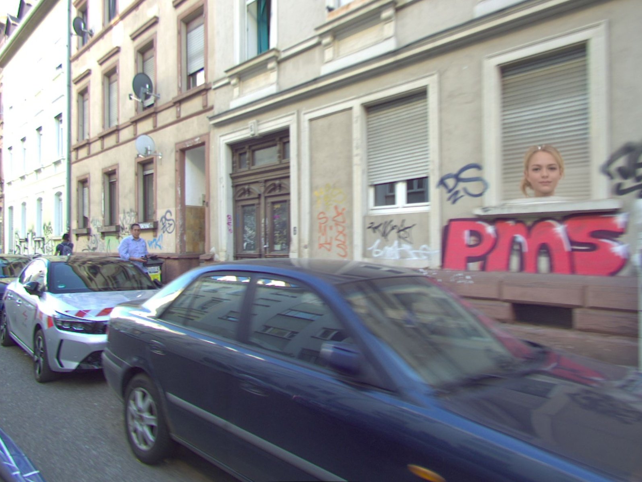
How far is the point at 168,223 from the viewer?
10.9 meters

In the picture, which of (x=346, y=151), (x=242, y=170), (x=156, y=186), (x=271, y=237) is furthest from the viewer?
(x=156, y=186)

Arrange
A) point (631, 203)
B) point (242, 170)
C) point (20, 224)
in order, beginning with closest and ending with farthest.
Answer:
1. point (631, 203)
2. point (242, 170)
3. point (20, 224)

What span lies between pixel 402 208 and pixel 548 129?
2.24 metres

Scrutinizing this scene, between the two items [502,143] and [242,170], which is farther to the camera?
[242,170]

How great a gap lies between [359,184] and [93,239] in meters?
11.7

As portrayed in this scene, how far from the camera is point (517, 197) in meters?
5.34

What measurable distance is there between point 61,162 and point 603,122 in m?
18.3

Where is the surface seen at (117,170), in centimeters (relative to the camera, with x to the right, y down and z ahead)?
(-666, -225, 1299)

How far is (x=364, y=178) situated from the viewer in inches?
263

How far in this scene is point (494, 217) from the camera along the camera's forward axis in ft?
17.6

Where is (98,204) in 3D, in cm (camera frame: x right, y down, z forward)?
(-783, -126, 1399)

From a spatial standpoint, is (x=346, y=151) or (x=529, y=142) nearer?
(x=529, y=142)

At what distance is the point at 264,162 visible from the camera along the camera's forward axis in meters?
10.1

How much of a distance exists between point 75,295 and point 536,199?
19.3 ft

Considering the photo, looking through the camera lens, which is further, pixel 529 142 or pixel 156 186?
pixel 156 186

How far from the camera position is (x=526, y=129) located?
17.3 ft

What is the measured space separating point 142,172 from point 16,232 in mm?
14085

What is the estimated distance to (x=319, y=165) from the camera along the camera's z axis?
24.1 ft

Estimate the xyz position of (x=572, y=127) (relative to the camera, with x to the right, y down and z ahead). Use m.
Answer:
(3.07, -1.35, 4.92)

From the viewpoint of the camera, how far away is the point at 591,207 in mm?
4589

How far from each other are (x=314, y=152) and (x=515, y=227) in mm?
3711

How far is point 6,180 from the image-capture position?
22.8 m
